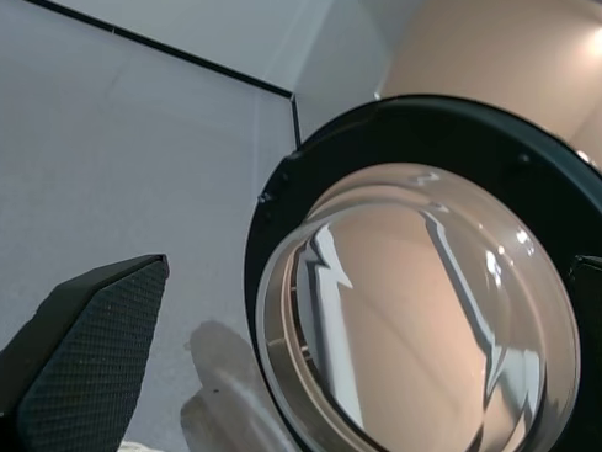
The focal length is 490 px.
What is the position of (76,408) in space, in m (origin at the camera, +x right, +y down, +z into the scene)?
(-0.035, 0.029, 0.076)

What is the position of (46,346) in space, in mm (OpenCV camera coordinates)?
(-38, 18, 72)

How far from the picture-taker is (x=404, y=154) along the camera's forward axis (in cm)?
38.2

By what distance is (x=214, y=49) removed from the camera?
1677mm

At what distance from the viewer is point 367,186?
1.323 ft

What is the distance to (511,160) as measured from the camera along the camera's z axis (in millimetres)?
322

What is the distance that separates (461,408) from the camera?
13.55 inches

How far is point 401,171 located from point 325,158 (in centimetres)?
9.3

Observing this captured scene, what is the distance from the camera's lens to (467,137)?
0.339 meters

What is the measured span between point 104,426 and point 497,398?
31.3 cm

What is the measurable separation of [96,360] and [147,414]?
665 mm

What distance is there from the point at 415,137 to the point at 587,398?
21.8cm

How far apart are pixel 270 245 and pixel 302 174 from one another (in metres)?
0.095

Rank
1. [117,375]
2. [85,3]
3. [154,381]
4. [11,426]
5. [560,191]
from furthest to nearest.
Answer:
[85,3]
[154,381]
[560,191]
[117,375]
[11,426]

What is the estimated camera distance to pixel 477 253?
33.5 centimetres

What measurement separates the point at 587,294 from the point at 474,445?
283 mm

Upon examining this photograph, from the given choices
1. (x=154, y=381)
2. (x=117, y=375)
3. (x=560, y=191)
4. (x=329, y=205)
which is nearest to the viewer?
(x=117, y=375)

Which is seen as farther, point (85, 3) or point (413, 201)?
point (85, 3)

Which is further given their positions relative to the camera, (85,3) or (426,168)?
(85,3)

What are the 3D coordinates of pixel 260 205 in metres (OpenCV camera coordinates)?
(-0.045, -0.023, 0.532)

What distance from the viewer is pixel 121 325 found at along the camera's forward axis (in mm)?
91

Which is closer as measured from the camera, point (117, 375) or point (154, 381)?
point (117, 375)

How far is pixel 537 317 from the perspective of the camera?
312 millimetres
